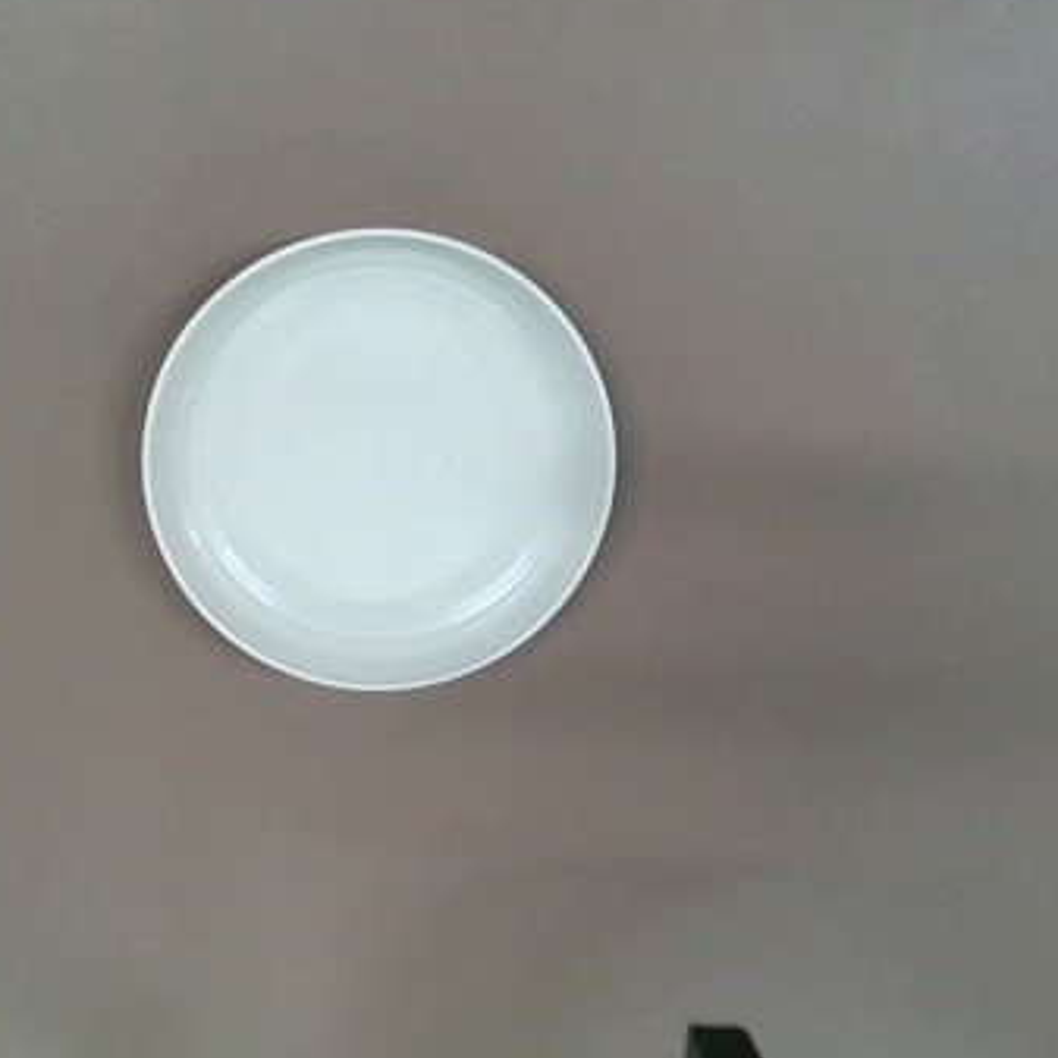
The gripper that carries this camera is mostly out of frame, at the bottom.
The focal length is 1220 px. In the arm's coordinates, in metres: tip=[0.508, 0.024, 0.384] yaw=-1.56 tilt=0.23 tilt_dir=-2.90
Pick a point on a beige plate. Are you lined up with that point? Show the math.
Beige plate: pixel (384, 463)
Going straight down, the gripper lands at: (336, 453)
Error right in the image ~ 0.021 m
Error up in the image ~ -0.005 m
Image right, in the arm's axes = (cos(yaw), sin(yaw)) = (cos(-1.56), sin(-1.56)) = (0.011, -1.000)
Image up, in the arm's axes = (-sin(yaw), cos(yaw)) = (1.000, 0.011)
Move = error right * image right + error up * image up = 0.021 * (0.011, -1.000) + (-0.005) * (1.000, 0.011) = (-0.005, -0.021) m
Goal = tip + move = (0.508, 0.024) + (-0.005, -0.021) = (0.503, 0.003) m
Length of the move = sqrt((-0.005)**2 + (-0.021)**2) = 0.022 m
Lined up (within 0.02 m)? 0.022 >= 0.02, so no
